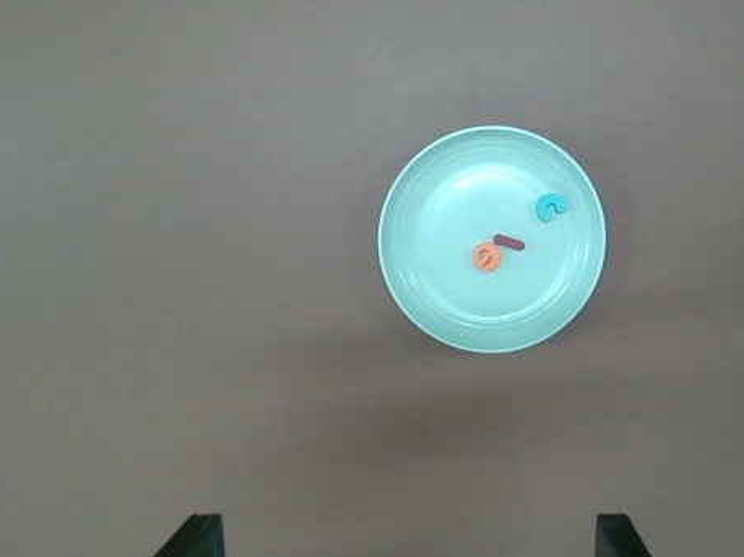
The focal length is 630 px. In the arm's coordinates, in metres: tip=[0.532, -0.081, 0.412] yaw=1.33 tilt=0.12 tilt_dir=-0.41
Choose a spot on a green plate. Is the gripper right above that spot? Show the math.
Green plate: at (447, 267)
Where the gripper would land: (449, 266)
Offset right in the image ≈ -0.002 m
Offset up in the image ≈ 0.000 m
Image right, in the arm's axes = (cos(yaw), sin(yaw)) = (cos(1.33), sin(1.33)) = (0.238, 0.971)
Image up, in the arm's axes = (-sin(yaw), cos(yaw)) = (-0.971, 0.238)
Move = offset right × image right + offset up × image up = -0.002 × (0.238, 0.971) + 0.000 × (-0.971, 0.238) = (0.000, -0.002) m
New position = tip + move = (0.532, -0.081) + (0.000, -0.002) = (0.532, -0.083) m
Distance to move = √(0.000² + (-0.002)²) = 0.002 m
Lined up (within 0.02 m)? 0.002 < 0.02, so yes
